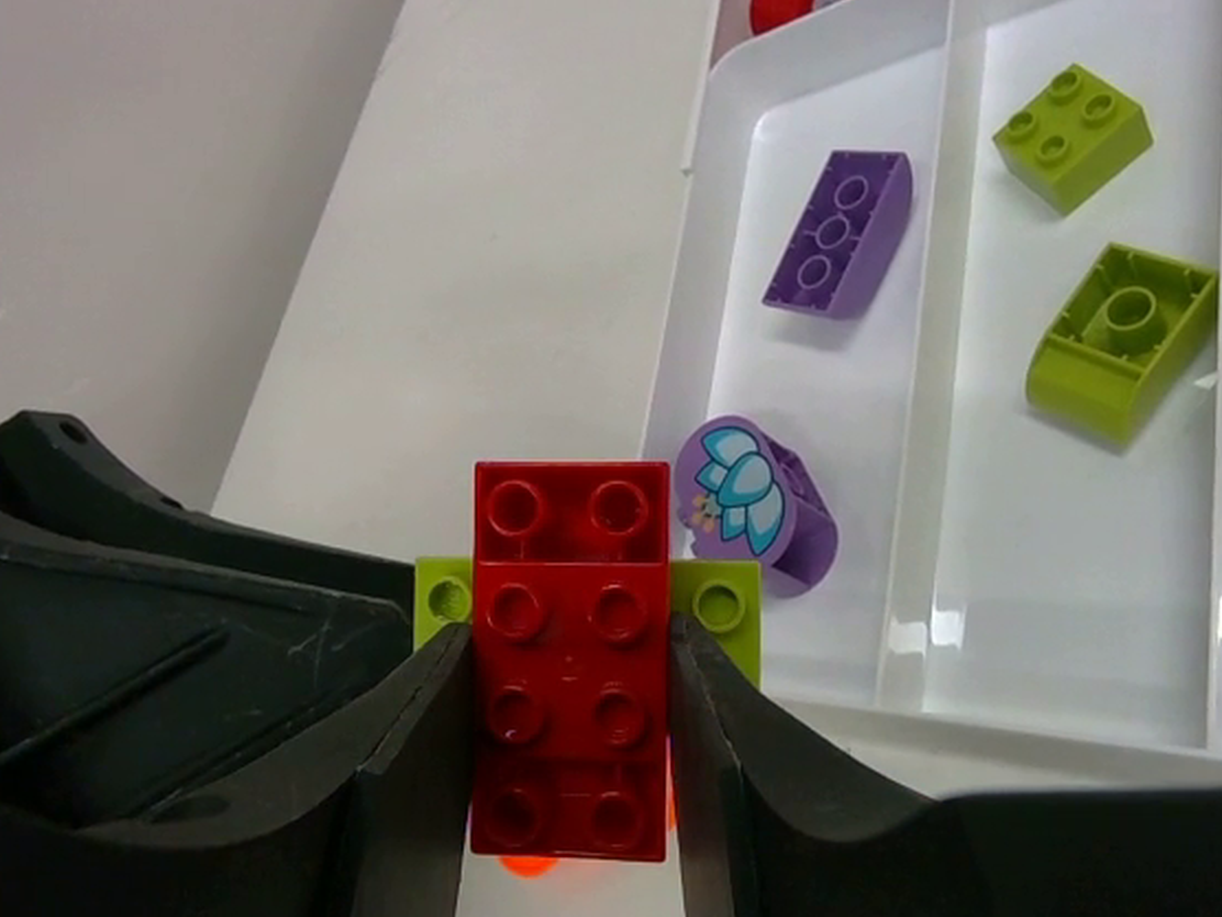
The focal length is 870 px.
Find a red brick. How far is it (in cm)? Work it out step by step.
Pixel: (570, 663)
Edges: (570, 462), (570, 856)
Span in pixels = 856 - 462 = 394 px
True span: about 6.2 cm
Distance from the camera = focal length * true span / span in pixels = 870 * 6.2 / 394 = 13.7 cm
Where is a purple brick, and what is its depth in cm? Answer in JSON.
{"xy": [838, 229], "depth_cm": 31.9}
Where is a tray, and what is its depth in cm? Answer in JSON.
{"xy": [998, 728], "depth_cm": 24.9}
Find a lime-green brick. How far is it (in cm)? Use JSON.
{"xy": [721, 603], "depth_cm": 15.2}
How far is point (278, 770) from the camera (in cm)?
8.5
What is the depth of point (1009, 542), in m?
0.27
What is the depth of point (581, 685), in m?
0.14
